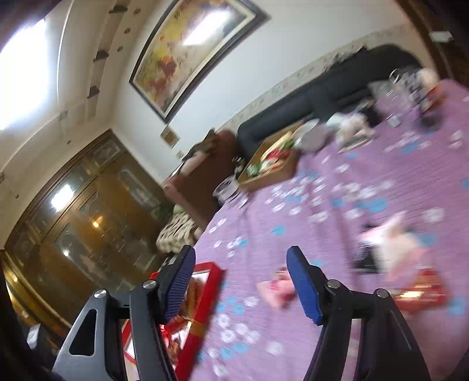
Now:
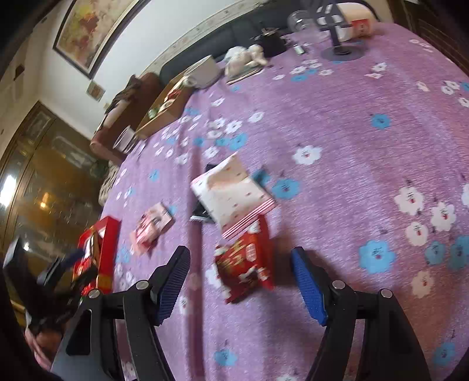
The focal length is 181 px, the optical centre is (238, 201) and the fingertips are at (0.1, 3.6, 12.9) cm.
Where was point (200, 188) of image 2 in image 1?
[381, 240]
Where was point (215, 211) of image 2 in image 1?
[391, 261]
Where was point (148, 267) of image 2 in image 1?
[283, 321]
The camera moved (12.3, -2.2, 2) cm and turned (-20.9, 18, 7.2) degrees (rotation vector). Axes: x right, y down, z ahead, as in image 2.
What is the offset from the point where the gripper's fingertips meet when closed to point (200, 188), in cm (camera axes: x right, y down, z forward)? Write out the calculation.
Match in image 1: (381, 240)
Lens distortion: too large to triangulate
Estimated depth ≈ 15.4 cm
Right of the camera ≈ -3.4 cm
Down from the camera ≈ -1.2 cm
From the fingertips = (right, down, depth) − fingertips = (-3.4, -1.2, 15.4) − (0.1, 3.6, 12.9) = (-3.5, -4.8, 2.5) cm
Between the fingers? no
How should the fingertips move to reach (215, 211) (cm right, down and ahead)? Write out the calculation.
Match in image 1: (391, 261)
Lens distortion: too large to triangulate
Estimated depth ≈ 15.3 cm
Right of the camera = (x − centre x) × depth / focal length = (215 − 238) × 15.3 / 181 = -1.9 cm
Down from the camera = (y − centre y) × depth / focal length = (211 − 201) × 15.3 / 181 = 0.8 cm
From the fingertips = (right, down, depth) − fingertips = (-1.9, 0.8, 15.3) − (0.1, 3.6, 12.9) = (-2.0, -2.8, 2.4) cm
Between the fingers? no
